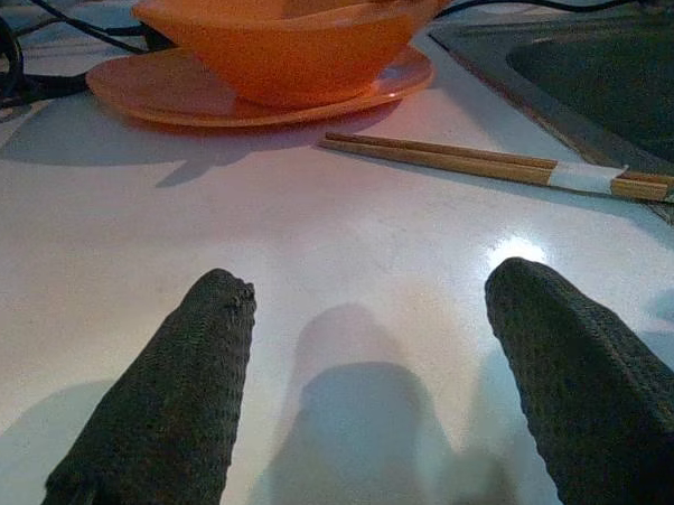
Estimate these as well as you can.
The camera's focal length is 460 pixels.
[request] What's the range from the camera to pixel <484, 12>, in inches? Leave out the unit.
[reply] 18.4
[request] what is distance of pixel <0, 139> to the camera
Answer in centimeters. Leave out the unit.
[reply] 26.1
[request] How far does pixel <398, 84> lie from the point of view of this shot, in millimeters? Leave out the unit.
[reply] 278
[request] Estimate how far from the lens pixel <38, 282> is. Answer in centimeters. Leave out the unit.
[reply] 15.7
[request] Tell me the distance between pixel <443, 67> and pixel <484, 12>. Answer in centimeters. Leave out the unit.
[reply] 19.1
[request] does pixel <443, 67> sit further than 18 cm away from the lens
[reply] yes
